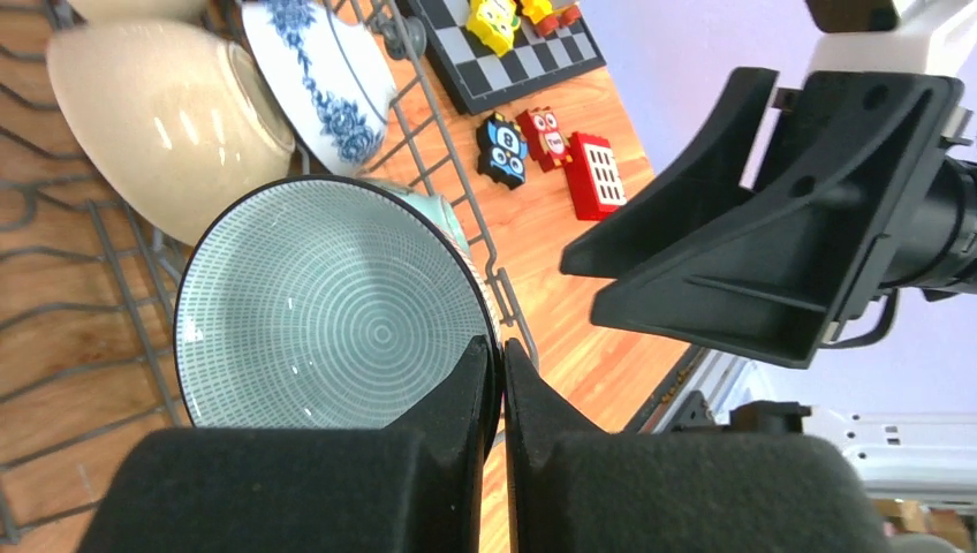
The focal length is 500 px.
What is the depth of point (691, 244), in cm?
17.3
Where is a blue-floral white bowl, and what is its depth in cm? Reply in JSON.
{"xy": [320, 60], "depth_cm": 27.6}
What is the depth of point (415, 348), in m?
0.173
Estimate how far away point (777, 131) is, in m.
0.208
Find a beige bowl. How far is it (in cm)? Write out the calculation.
Pixel: (174, 118)
Edge pixels: (93, 163), (243, 50)
Apparent size = sqrt((243 - 93)^2 + (163 - 50)^2) = 188 px
True size: about 8.8 cm
Distance from the camera = focal length * true size / apparent size = 500 * 8.8 / 188 = 23.4 cm
